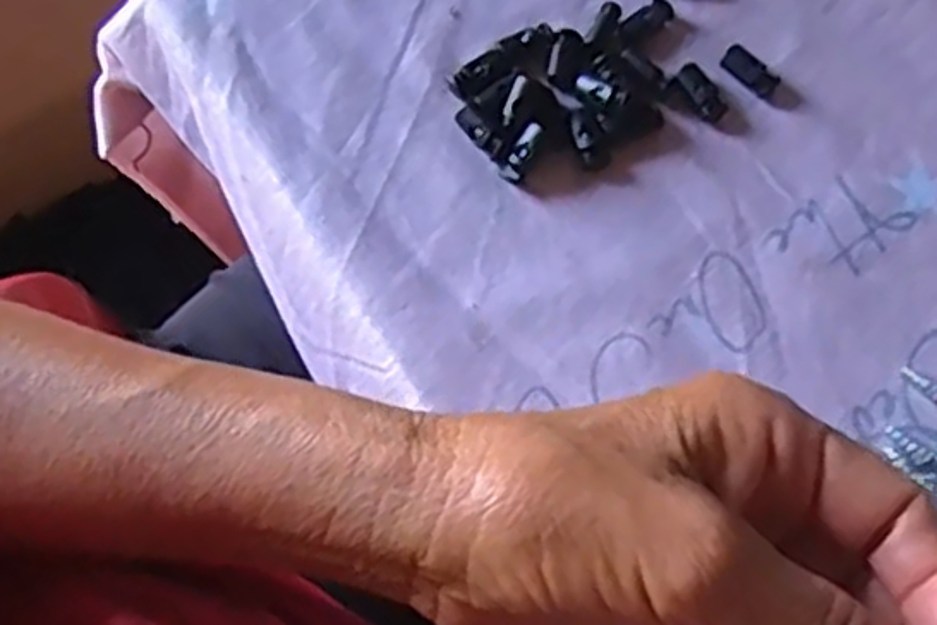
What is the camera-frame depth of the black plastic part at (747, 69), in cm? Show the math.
Opposite edges: (725, 51), (775, 92)
Real size parallel to the image plane ≈ 2.2 cm
Size in pixels = √((775 − 725)² + (92 − 51)²) = 65 px
Focal length ≈ 1050 px
Depth = focal length × real size ÷ size in pixels = 1050 × 2.2 ÷ 65 = 35.5 cm
